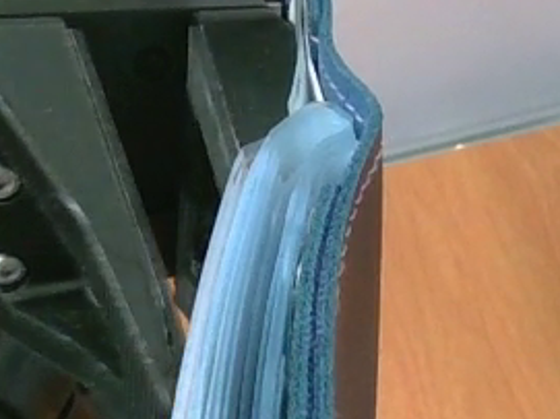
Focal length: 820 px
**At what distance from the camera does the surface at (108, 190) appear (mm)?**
126 millimeters

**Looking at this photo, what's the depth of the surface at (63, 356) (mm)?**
145 millimeters

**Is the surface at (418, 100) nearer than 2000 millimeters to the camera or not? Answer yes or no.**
yes

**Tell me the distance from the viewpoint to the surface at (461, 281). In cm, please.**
58.0 centimeters

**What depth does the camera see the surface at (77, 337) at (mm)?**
143 millimeters

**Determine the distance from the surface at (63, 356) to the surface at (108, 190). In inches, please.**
1.5 inches

